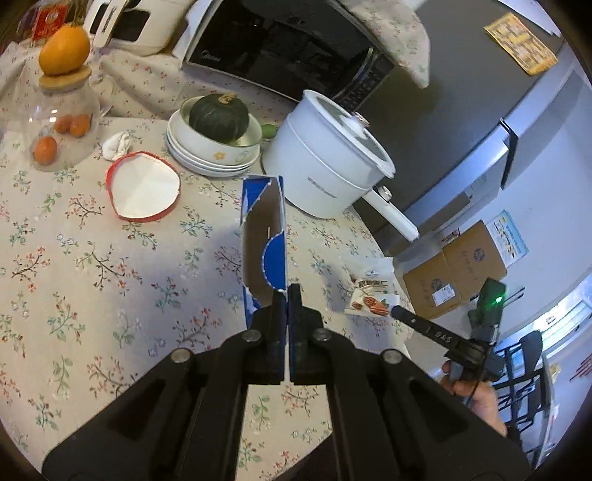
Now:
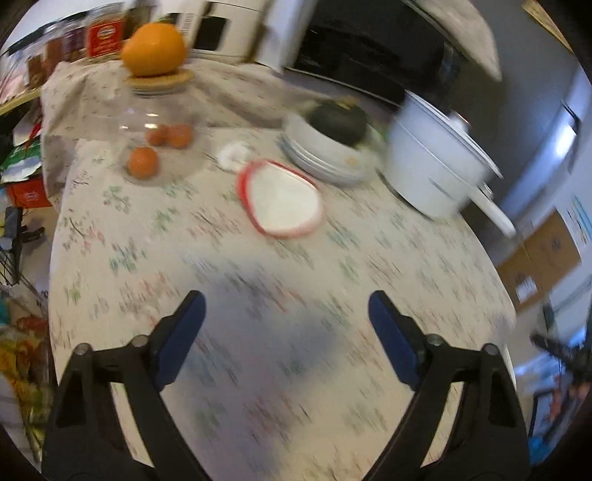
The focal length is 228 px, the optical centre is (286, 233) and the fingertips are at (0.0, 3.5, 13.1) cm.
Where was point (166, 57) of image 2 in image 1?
[69, 60]
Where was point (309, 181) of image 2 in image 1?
[176, 173]
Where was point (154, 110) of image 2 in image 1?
[54, 106]
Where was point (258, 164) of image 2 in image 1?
[132, 155]
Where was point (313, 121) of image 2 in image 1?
[190, 116]
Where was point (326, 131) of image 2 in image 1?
[197, 125]
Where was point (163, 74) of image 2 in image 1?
[65, 74]
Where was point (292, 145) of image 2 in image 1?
[169, 137]
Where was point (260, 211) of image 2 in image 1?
[119, 199]
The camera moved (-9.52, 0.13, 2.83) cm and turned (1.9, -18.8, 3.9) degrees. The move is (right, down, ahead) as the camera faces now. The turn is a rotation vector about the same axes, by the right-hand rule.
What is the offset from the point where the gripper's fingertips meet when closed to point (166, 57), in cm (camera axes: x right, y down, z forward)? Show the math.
Match in image 1: (69, 60)
Lens distortion: too large to triangulate
Estimated depth ≈ 16.0 cm
Right of the camera ≈ -12.7 cm
Down from the camera ≈ -18.5 cm
From the fingertips = (right, down, depth) - fingertips = (-12.7, -18.5, 16.0) - (0.0, 3.5, 13.1) = (-12.7, -22.0, 2.9) cm
Would closing now pinch that exact spot? no
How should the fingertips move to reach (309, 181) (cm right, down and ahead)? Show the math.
Match in image 1: (176, 173)
Lens distortion: too large to triangulate
Estimated depth ≈ 33.0 cm
Right of the camera = (x - centre x) * depth / focal length = (309 - 286) * 33.0 / 228 = 3.3 cm
Down from the camera = (y - centre y) * depth / focal length = (181 - 233) * 33.0 / 228 = -7.5 cm
From the fingertips = (right, down, depth) - fingertips = (3.3, -7.5, 33.0) - (0.0, 3.5, 13.1) = (3.3, -11.0, 19.9) cm
Would closing now pinch that exact spot? no
